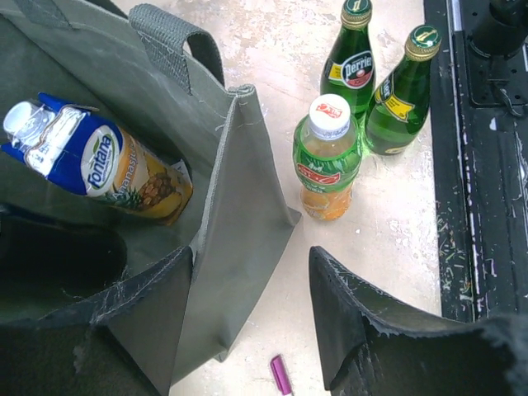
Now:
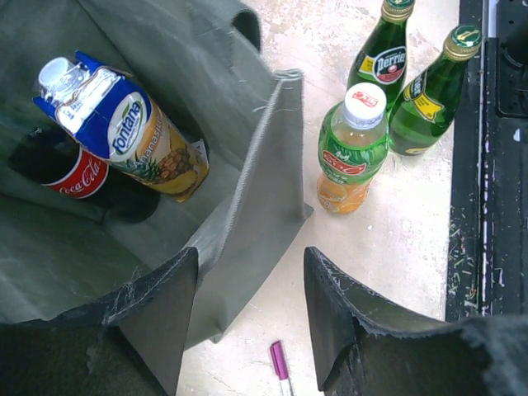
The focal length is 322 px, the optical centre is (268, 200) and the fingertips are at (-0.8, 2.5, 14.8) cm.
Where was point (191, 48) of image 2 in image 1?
[152, 74]
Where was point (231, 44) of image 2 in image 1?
[185, 67]
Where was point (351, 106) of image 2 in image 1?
[316, 119]
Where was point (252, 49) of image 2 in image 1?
[204, 69]
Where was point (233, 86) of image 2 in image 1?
[195, 106]
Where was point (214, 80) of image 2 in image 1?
[179, 102]
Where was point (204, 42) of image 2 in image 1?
[161, 67]
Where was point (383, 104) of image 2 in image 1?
[347, 114]
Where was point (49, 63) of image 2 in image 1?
[12, 109]
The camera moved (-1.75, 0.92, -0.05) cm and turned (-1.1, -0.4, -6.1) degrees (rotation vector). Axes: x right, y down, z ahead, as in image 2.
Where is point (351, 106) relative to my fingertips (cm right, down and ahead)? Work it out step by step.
Same point in image 1: (316, 119)
Lens distortion: small
Corrected for the turn = (316, 119) rotated by (1.1, 0.4, 6.1) degrees = (327, 118)
Shift in x = 327 − 351 = -24 px
Pixels from centre = 327 − 268 = 59 px
Depth = (focal length × move right − pixels from centre × move ahead) ÷ shift = (322 × (-1.75) − 59 × (-0.05)) ÷ (-24) = (-563.5 − (-2.95)) ÷ (-24) = -560.55 ÷ (-24) = 23.4 cm
Right of the camera = (x − centre x) × depth ÷ focal length = (351 − 268) × 23.4 ÷ 322 = 6.0 cm
Down from the camera = (y − centre y) × depth ÷ focal length = (106 − 200) × 23.4 ÷ 322 = -6.8 cm
From the fingertips = (right, down, depth) − fingertips = (6.0, -6.8, 23.4) − (-0.8, 2.5, 14.8) = (6.8, -9.3, 8.6) cm
Would closing now pinch that exact spot? no
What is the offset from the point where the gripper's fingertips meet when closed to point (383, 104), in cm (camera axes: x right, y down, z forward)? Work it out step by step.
Same point in image 1: (347, 114)
Lens distortion: small
Corrected for the turn = (347, 114) rotated by (1.1, 0.4, 6.1) degrees = (359, 116)
Shift in x = 359 − 383 = -24 px
Pixels from centre = 359 − 268 = 91 px
Depth = (focal length × move right − pixels from centre × move ahead) ÷ shift = (322 × (-1.75) − 91 × (-0.05)) ÷ (-24) = (-563.5 − (-4.55)) ÷ (-24) = -558.95 ÷ (-24) = 23.3 cm
Right of the camera = (x − centre x) × depth ÷ focal length = (383 − 268) × 23.3 ÷ 322 = 8.3 cm
Down from the camera = (y − centre y) × depth ÷ focal length = (104 − 200) × 23.3 ÷ 322 = -6.9 cm
From the fingertips = (right, down, depth) − fingertips = (8.3, -6.9, 23.3) − (-0.8, 2.5, 14.8) = (9.1, -9.4, 8.5) cm
Would closing now pinch that exact spot? no
